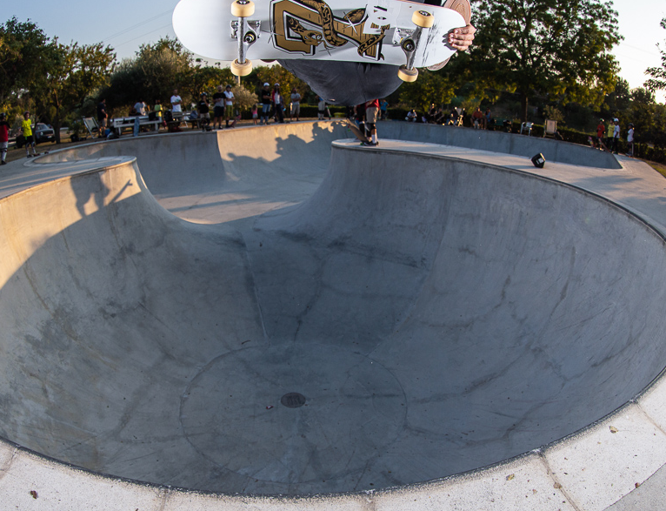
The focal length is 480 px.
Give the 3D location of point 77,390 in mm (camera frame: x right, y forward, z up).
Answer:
(-3605, 6526, -1901)

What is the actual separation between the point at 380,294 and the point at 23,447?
745 centimetres

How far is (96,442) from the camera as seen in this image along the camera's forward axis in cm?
588

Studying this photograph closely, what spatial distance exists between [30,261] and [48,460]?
17.6 feet

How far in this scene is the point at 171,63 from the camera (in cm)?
3346

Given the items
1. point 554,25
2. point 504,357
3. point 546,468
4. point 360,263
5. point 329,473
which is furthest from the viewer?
point 554,25

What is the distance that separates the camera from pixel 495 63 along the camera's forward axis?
3388 cm

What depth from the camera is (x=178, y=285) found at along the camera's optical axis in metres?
9.58

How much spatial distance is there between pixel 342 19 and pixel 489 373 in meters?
5.39

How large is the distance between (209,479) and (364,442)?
2086mm

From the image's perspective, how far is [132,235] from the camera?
978 centimetres

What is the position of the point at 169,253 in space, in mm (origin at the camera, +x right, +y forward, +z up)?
(-3501, 10075, 39)

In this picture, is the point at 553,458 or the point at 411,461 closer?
the point at 553,458

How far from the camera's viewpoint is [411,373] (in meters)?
8.03

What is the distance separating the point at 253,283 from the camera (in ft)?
33.6

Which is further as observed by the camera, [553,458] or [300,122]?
[300,122]

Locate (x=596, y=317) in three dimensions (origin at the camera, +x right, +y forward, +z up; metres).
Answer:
(3.66, 7.09, -0.86)

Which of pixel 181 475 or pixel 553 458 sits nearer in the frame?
pixel 553 458

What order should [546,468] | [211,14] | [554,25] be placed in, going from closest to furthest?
[546,468] → [211,14] → [554,25]

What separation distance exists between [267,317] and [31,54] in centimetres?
1316

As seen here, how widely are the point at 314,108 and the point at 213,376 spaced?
117ft

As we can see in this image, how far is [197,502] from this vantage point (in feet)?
10.0

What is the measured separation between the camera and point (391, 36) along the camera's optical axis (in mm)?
5606
